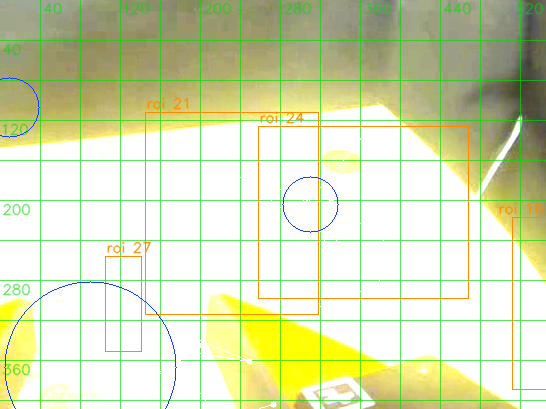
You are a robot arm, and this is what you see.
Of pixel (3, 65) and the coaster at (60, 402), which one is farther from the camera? Pixel (3, 65) is further away.
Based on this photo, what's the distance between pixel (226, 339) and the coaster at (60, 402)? Around 20.1 centimeters.
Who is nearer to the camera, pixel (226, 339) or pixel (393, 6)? Pixel (226, 339) is nearer the lens.
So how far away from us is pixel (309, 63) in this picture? 57.4 centimeters or so.
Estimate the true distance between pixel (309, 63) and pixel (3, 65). Best guess: 48.3 centimeters.
